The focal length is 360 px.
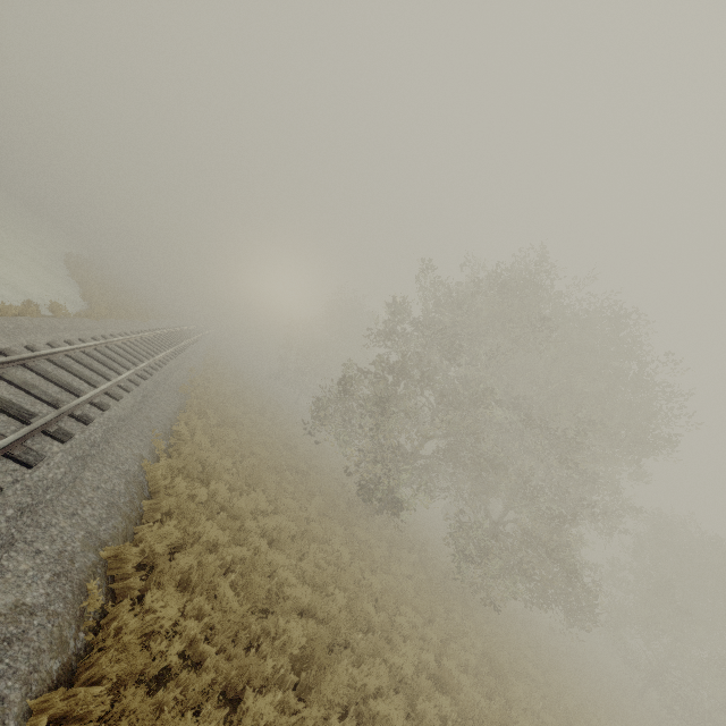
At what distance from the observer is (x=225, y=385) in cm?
2597

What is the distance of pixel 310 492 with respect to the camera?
51.2 feet

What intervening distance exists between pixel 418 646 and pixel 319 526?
4408 millimetres

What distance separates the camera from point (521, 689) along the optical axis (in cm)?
1141

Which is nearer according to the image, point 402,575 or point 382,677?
point 382,677

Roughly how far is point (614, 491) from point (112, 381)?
24693mm

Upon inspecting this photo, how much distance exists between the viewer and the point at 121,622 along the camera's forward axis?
15.4 feet

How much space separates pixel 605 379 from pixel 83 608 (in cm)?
2165

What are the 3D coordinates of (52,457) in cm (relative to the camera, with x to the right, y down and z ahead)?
(-523, 160, 612)

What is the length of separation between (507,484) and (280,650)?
580 inches

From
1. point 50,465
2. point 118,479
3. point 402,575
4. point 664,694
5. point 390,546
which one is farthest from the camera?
point 664,694

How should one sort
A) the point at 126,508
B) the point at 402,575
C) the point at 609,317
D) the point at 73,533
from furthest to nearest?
the point at 609,317 → the point at 402,575 → the point at 126,508 → the point at 73,533

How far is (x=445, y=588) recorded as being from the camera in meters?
17.0

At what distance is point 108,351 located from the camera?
1377 cm

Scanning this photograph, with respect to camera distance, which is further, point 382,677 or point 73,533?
point 382,677

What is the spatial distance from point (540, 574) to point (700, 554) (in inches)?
660

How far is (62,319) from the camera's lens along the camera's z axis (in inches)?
559

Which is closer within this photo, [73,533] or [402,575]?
[73,533]

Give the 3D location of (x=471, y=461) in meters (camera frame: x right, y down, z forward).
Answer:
(5.49, 4.97, 18.39)
